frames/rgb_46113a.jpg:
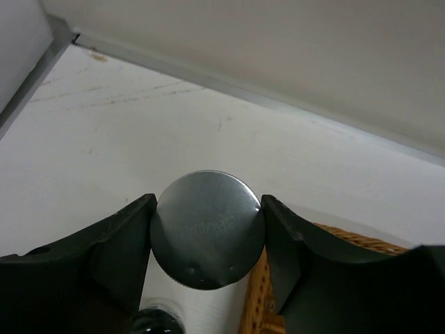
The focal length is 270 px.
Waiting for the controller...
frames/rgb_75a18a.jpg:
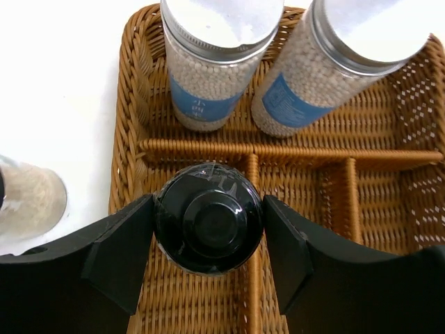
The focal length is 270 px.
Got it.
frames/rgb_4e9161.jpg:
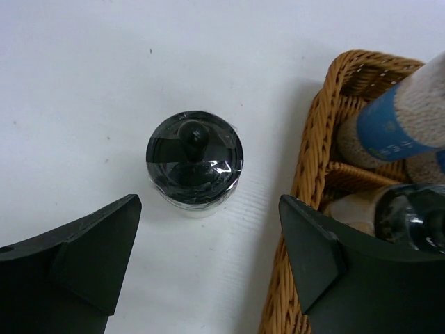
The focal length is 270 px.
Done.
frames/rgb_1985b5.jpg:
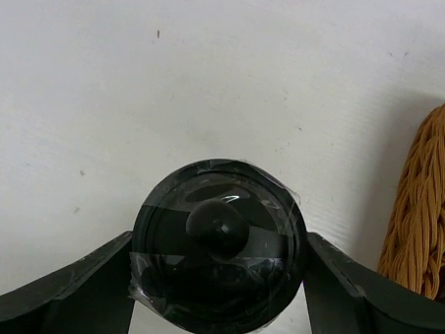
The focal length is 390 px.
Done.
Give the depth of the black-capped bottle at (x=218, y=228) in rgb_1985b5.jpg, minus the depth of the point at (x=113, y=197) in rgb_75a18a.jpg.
-8.5 cm
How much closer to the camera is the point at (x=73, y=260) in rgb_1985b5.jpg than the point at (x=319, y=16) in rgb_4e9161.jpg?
10.2 cm
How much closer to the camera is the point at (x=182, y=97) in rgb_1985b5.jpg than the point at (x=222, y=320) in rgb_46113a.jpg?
6.8 cm
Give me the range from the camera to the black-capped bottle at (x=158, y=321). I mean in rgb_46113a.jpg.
around 23.0 cm
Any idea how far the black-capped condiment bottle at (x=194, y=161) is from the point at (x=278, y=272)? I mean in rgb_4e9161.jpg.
around 13.8 cm
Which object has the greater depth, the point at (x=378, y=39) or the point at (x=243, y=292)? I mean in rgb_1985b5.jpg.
the point at (x=378, y=39)
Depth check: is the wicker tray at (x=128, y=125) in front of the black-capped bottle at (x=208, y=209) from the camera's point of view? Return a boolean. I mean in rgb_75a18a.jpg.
false
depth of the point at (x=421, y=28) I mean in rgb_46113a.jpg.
around 29.9 cm
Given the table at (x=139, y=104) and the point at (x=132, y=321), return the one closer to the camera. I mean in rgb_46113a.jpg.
the point at (x=132, y=321)
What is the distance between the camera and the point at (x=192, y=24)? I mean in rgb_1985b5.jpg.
around 28.5 cm
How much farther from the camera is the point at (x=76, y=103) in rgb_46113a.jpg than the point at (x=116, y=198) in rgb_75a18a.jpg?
22.9 cm
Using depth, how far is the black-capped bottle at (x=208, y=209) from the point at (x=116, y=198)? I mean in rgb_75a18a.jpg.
around 10.2 cm
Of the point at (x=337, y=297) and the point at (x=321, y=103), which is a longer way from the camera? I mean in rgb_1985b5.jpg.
the point at (x=321, y=103)
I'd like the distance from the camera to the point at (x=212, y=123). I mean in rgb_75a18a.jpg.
around 23.2 cm
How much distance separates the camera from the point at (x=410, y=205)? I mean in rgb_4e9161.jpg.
around 16.3 cm
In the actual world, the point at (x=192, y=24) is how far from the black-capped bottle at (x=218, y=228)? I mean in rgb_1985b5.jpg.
around 21.4 cm
